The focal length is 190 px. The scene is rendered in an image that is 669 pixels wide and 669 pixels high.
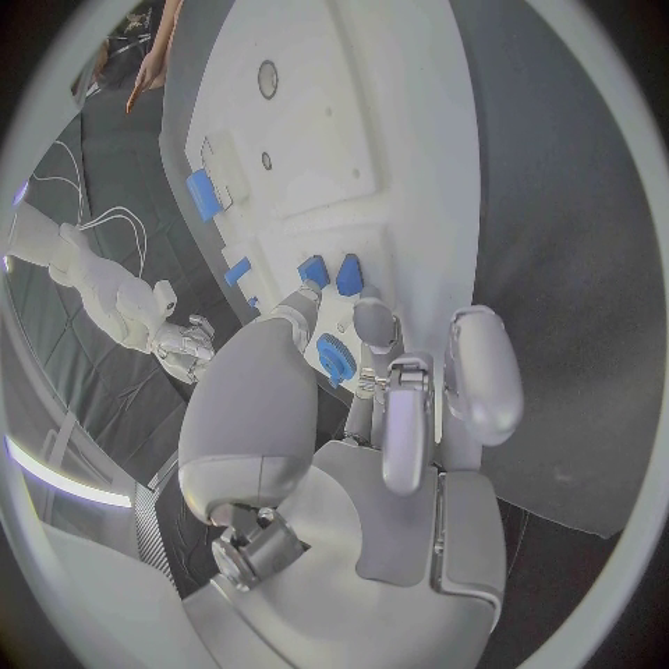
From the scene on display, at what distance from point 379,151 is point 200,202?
0.877ft

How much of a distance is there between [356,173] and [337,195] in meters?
0.018

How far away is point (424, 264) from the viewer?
0.331 ft

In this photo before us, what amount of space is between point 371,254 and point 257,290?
218 millimetres

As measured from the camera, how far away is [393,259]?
4.44 inches

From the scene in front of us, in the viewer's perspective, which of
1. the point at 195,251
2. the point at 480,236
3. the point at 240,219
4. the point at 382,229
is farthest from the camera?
the point at 195,251

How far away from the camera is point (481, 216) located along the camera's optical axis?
68mm

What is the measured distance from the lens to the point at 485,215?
6.8cm

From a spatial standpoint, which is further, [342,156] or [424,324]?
[424,324]

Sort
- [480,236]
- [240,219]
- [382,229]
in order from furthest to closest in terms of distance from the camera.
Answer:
[240,219] > [382,229] > [480,236]

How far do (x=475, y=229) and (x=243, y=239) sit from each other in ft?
0.873

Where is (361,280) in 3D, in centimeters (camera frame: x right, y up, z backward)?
(1.6, 3.1, -12.9)

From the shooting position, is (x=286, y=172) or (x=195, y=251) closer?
(x=286, y=172)

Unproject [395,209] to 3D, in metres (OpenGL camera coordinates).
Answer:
(0.032, 0.056, -0.094)

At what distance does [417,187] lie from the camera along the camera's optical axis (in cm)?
8.0

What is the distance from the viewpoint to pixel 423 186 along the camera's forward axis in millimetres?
78

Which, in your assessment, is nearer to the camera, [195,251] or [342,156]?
[342,156]

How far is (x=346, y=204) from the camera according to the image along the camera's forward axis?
0.111 meters

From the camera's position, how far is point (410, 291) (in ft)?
0.388

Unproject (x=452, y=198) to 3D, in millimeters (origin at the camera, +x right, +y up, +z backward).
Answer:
(54, 53, -72)

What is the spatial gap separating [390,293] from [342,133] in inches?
3.33

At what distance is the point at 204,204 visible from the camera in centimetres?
20.8

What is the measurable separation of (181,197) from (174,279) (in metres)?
0.655
